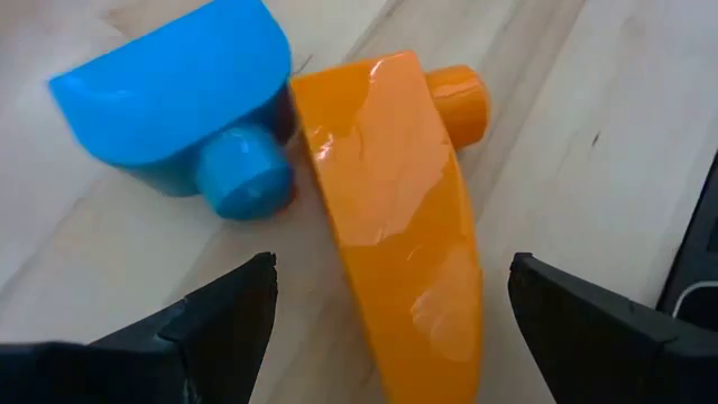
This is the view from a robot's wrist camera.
### Suppose the image is cut in two down the middle and only the right piece is saved. Is the blue block at (184, 100) in the saved piece?
no

### Going by the picture, should the blue block at (184, 100) be shifted right or left to make it less off-centre?
right

